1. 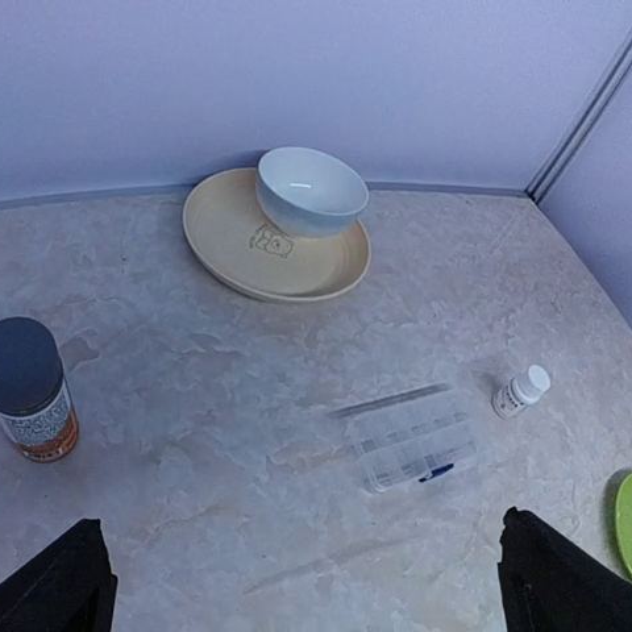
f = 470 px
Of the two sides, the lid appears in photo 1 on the left.
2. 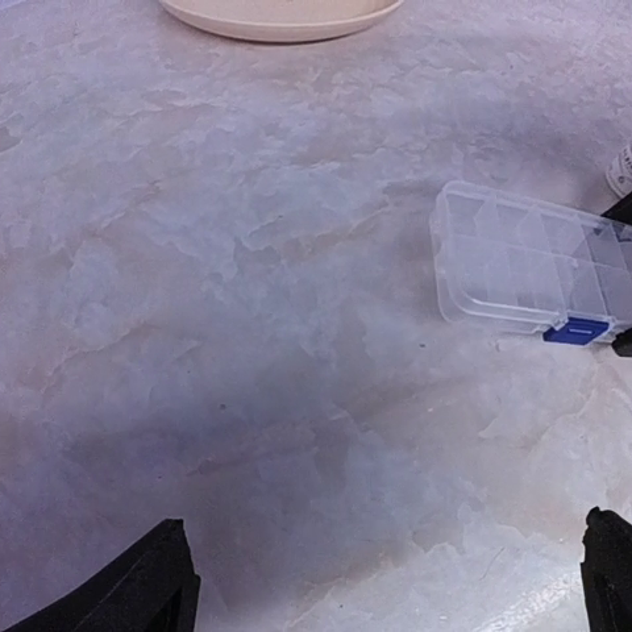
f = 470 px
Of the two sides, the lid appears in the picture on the right.
